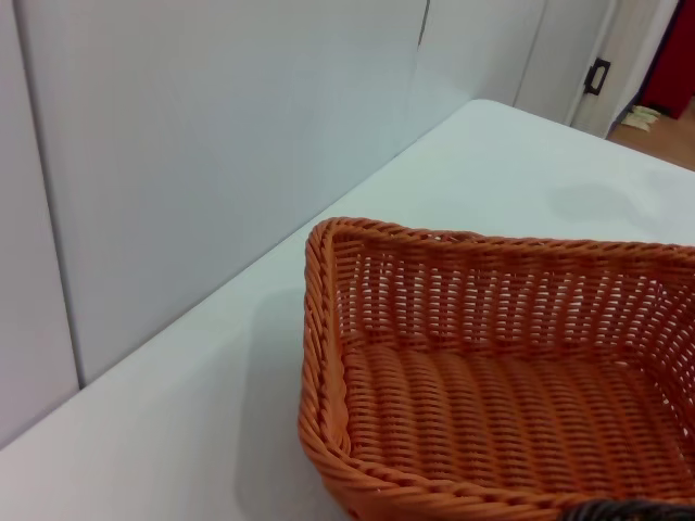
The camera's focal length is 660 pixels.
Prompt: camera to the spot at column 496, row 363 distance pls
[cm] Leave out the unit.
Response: 45.6

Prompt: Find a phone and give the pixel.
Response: No phone visible

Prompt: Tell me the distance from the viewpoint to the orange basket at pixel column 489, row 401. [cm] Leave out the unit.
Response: 42.7

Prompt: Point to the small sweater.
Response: Not in view

